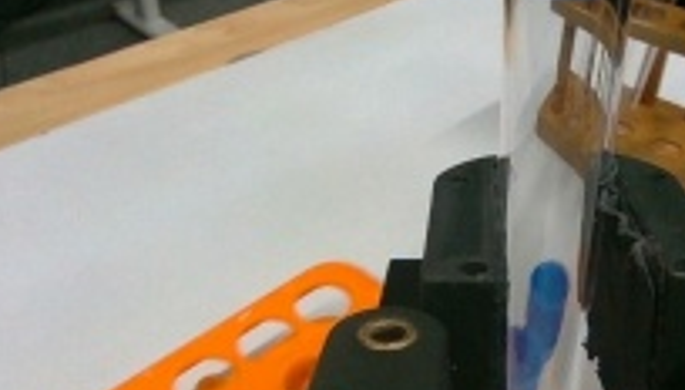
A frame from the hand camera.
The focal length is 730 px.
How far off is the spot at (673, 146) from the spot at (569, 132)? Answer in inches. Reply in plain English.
The actual distance between the spot at (569, 132) and the spot at (673, 146) is close to 13.4 inches.

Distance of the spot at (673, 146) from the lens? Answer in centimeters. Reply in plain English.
Seen from the camera, the spot at (673, 146) lies at a depth of 37.3 centimeters.

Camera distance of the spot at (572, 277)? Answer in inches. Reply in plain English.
Measured from the camera, the spot at (572, 277) is 3.3 inches away.

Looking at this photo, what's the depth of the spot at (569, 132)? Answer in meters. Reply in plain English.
Relative to the camera, the spot at (569, 132) sits at a depth of 0.072 meters.

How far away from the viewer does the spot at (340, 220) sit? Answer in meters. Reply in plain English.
The spot at (340, 220) sits 0.357 meters from the camera.

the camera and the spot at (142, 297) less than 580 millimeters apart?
Yes.

